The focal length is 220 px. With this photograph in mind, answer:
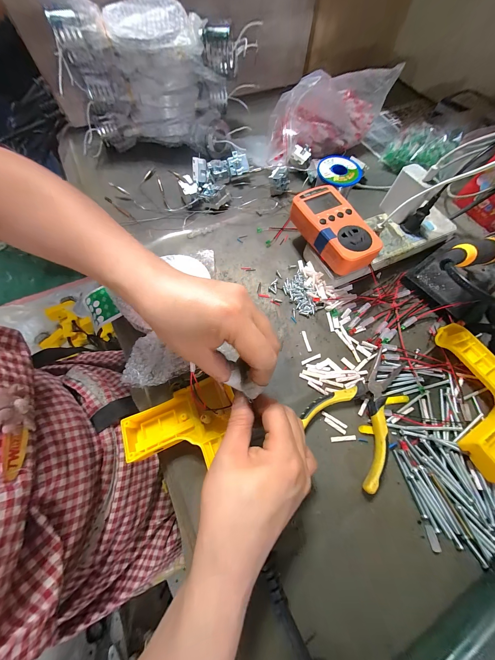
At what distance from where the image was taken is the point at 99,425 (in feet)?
0.903

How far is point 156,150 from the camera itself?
0.429 metres

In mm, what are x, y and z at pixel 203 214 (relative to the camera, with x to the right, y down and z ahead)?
(-74, -195, 375)

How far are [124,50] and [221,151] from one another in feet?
0.580

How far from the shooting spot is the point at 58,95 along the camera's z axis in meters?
0.404

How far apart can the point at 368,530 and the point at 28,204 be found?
0.416m

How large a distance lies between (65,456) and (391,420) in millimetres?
343

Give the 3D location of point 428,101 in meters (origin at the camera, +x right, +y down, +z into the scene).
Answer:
(0.413, -0.521, 0.506)

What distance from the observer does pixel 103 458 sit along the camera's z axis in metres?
0.258

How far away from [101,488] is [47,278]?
1.443 meters

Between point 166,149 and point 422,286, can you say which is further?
point 166,149

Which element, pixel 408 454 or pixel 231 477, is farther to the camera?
pixel 408 454

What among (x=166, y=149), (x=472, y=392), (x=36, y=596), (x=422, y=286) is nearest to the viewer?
(x=36, y=596)

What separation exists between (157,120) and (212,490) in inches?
21.89

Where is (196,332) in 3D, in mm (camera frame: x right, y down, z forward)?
(-34, 2, 149)

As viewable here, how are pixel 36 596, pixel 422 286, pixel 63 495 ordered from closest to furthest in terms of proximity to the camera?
1. pixel 36 596
2. pixel 63 495
3. pixel 422 286

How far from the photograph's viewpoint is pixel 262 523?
129 mm

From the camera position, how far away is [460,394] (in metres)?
0.268

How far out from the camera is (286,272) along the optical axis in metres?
0.332

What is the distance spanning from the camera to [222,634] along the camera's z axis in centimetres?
11.9

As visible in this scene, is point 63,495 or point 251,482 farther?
point 63,495

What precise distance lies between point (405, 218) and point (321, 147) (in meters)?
0.213

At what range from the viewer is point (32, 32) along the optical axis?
13.45 inches
